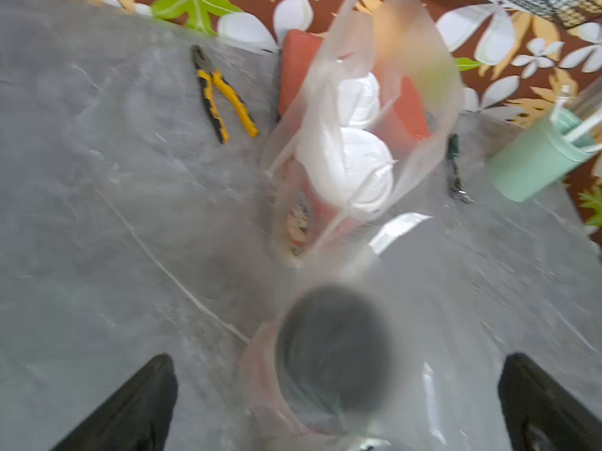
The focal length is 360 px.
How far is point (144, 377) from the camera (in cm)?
8.3
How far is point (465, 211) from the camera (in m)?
0.640
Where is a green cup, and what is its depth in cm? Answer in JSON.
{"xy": [535, 160], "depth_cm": 64.9}
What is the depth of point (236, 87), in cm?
56.9
